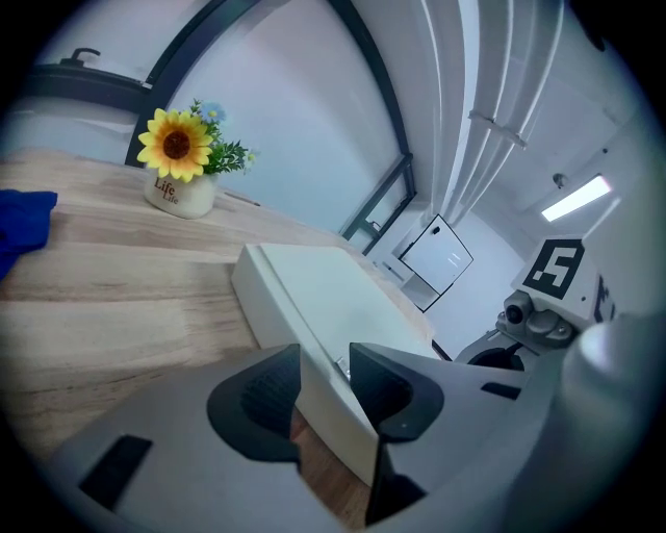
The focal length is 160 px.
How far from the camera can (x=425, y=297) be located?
2614 millimetres

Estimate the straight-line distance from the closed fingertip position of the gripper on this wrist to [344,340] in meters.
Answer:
0.033

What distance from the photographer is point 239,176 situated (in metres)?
0.648

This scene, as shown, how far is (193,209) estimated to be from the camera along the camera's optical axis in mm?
196

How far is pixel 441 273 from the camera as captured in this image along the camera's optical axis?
2225 mm

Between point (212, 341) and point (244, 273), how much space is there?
0.076m

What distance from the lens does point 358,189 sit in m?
1.336

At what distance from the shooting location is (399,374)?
2.48 inches

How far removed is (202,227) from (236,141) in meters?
0.619

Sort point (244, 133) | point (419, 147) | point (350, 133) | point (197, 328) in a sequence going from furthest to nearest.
point (419, 147) > point (350, 133) > point (244, 133) > point (197, 328)

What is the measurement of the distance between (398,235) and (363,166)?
4.496ft

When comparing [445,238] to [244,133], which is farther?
[445,238]

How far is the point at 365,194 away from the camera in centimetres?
144.8

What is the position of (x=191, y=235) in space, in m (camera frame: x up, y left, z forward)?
(0.046, 0.200, 0.182)

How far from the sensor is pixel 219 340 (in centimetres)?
11.5

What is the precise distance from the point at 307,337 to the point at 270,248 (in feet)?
0.353

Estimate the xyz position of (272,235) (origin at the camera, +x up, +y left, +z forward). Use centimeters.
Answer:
(7.5, 13.6, 35.4)

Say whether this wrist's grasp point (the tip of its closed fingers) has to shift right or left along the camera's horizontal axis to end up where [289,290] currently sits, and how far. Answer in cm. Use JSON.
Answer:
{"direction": "left", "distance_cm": 4.5}

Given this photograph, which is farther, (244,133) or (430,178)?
(430,178)

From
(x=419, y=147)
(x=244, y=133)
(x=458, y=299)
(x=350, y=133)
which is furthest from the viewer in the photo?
(x=458, y=299)

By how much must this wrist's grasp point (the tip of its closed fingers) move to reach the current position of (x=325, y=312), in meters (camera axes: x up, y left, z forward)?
(0.009, 0.012, 0.039)

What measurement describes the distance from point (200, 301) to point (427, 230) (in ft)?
8.153

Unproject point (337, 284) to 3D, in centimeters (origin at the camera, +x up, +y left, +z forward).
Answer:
(-2.2, -1.0, 19.4)

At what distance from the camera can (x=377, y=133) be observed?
0.959 meters

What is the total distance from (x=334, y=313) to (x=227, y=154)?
0.261 meters

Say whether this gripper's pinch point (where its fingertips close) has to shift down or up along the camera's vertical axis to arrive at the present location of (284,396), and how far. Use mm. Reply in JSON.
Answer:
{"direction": "down", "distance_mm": 36}

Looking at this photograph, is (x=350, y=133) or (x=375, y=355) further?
(x=350, y=133)
